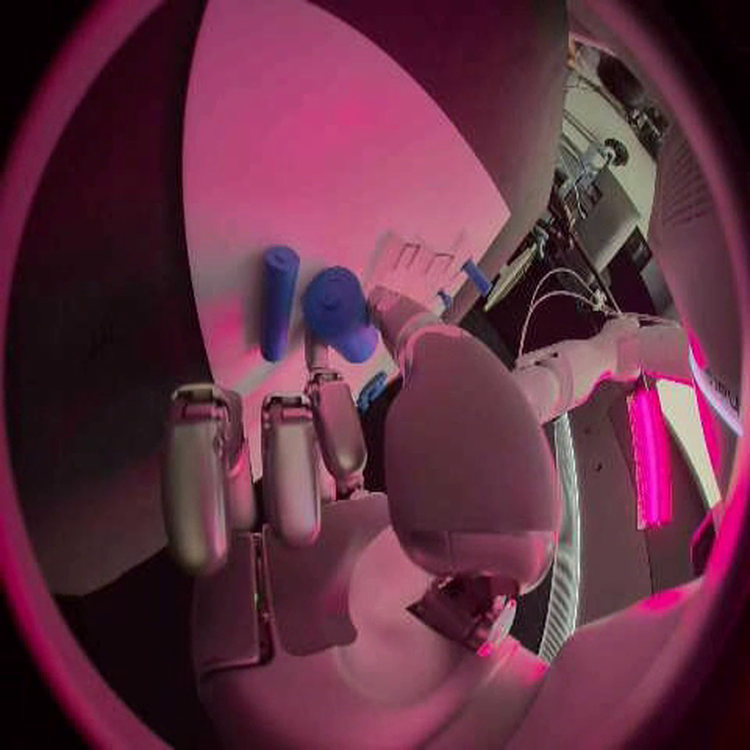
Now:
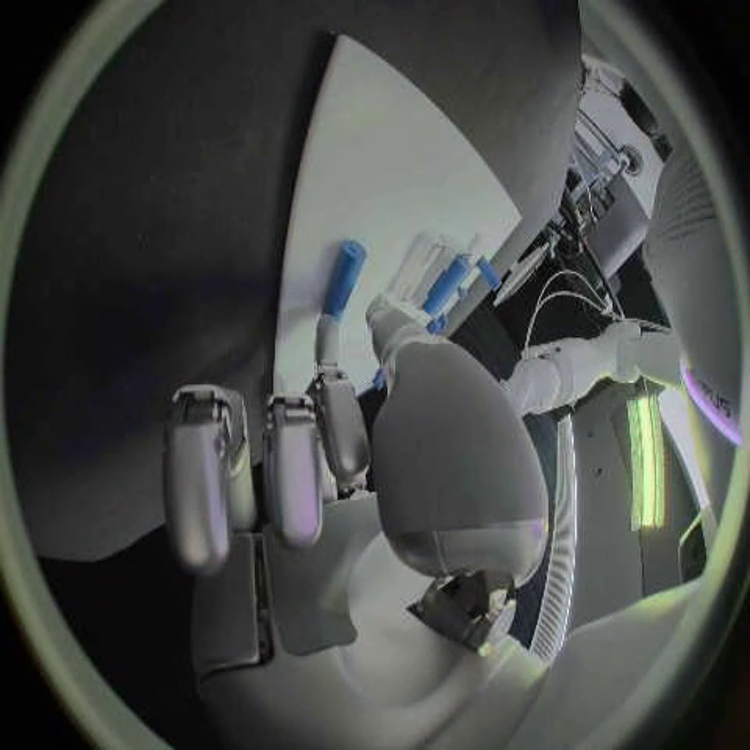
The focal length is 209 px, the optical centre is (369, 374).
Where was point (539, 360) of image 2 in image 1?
[536, 367]
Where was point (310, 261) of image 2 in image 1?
[235, 278]
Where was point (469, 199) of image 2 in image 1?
[448, 187]
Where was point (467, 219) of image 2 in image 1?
[448, 213]
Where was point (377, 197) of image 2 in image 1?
[316, 184]
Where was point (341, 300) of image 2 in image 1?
[279, 323]
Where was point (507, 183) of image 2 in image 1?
[492, 171]
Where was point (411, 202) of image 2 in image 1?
[369, 189]
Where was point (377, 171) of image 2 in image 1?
[310, 147]
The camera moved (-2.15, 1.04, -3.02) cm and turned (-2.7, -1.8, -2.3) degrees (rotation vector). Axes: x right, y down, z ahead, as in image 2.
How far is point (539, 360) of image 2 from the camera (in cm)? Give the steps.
Match in image 1: (536, 367)
Lens distortion: too large to triangulate
Depth ≈ 33.2 cm
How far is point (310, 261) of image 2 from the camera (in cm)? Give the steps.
Match in image 1: (235, 278)
Lens distortion: too large to triangulate
Depth ≈ 10.6 cm
